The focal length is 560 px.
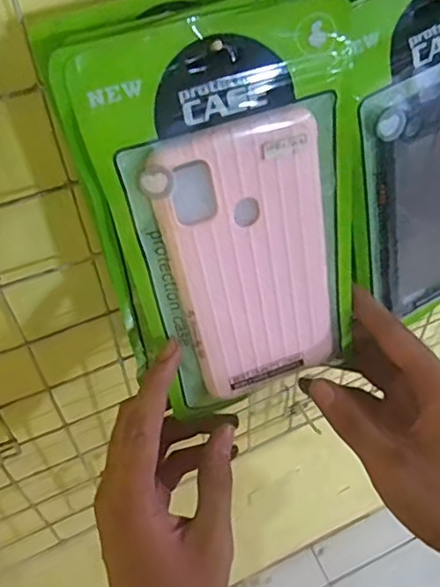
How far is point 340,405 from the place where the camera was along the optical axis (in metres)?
0.304

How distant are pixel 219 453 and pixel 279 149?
16.5 centimetres

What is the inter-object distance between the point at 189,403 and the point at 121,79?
182 mm

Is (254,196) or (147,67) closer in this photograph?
(147,67)

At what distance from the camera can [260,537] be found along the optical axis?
136.5 cm

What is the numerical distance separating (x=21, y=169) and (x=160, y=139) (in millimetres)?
107

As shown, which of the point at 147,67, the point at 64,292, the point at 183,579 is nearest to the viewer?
the point at 147,67

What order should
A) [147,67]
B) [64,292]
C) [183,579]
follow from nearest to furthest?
[147,67] < [183,579] < [64,292]

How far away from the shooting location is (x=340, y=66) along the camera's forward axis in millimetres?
232

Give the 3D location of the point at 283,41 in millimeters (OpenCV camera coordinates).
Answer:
(25, -100, 221)

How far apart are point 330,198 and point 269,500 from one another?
124.5 cm

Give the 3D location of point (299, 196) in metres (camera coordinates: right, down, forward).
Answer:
(0.036, -0.045, 0.258)

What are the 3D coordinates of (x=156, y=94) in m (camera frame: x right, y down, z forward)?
(-0.025, -0.077, 0.215)

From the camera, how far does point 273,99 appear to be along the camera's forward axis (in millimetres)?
230

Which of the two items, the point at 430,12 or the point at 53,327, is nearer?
the point at 430,12

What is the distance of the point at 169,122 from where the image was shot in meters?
0.220

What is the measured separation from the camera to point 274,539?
136.1cm

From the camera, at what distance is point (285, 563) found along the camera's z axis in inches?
52.94

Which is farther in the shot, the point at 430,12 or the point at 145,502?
the point at 145,502

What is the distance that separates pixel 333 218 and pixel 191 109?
0.094 m

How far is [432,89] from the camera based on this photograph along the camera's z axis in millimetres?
260

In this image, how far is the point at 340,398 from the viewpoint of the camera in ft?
1.001

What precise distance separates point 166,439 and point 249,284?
12.1 centimetres
